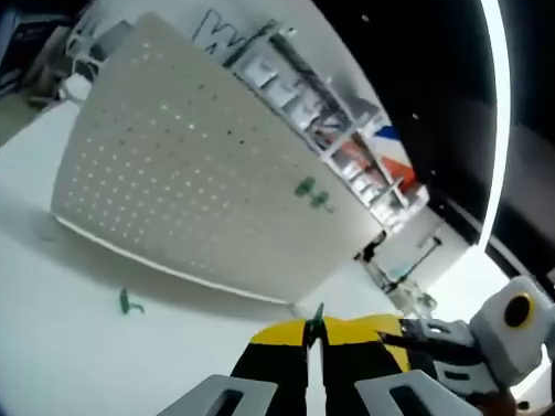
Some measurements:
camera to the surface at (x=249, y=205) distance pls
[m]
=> 0.419
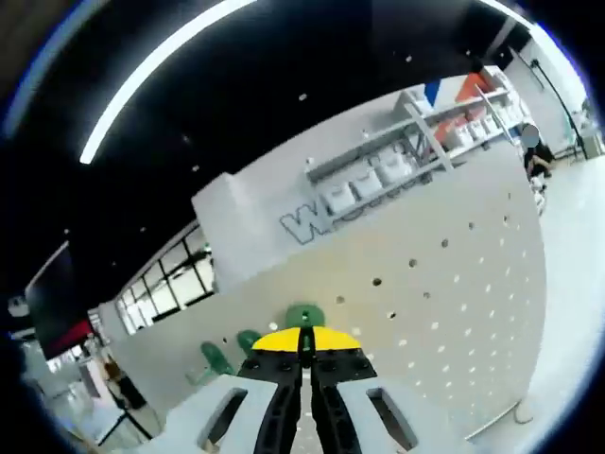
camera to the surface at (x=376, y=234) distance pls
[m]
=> 0.112
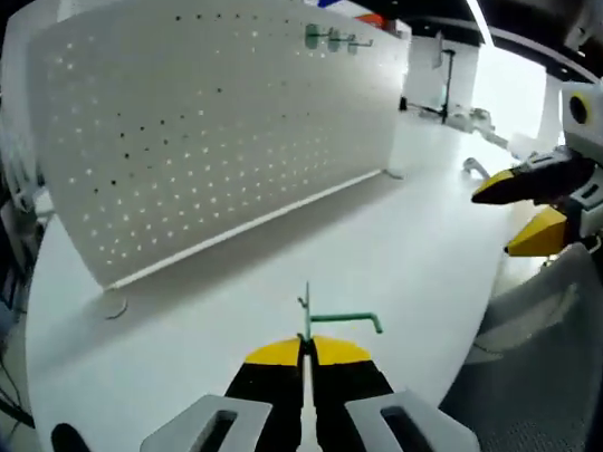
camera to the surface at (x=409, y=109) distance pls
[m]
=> 2.057
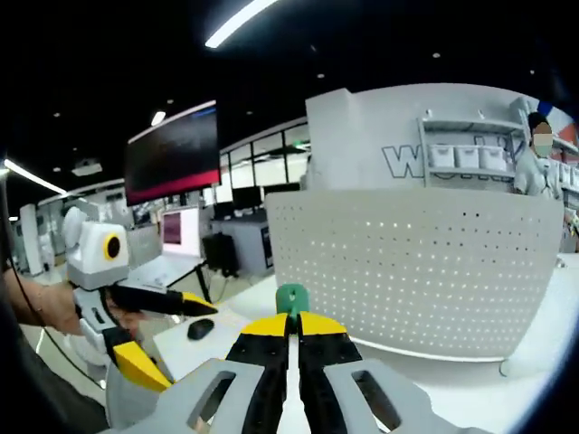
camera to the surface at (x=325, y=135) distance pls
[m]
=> 2.653
